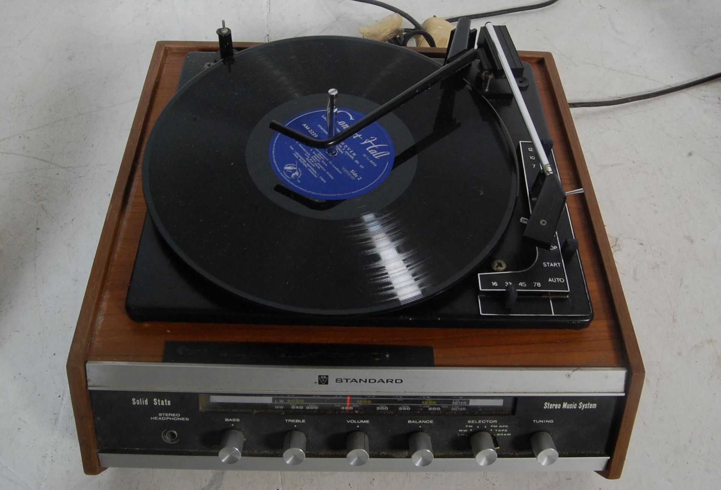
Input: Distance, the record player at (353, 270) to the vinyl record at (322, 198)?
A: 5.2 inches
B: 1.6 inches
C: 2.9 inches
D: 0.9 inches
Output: C: 2.9 inches
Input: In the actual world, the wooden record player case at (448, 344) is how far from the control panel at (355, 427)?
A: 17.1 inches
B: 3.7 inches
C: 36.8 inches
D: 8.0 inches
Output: B: 3.7 inches
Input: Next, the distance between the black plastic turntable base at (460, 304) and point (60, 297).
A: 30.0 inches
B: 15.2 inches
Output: B: 15.2 inches
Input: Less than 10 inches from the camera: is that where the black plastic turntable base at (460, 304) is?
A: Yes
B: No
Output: B: No
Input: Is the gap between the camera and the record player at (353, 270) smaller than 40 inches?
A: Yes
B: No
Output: A: Yes
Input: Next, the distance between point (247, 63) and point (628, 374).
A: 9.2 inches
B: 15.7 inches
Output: B: 15.7 inches
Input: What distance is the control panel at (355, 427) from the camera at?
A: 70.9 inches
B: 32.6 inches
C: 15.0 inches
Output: B: 32.6 inches
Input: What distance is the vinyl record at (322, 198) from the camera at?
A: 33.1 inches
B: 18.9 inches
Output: A: 33.1 inches
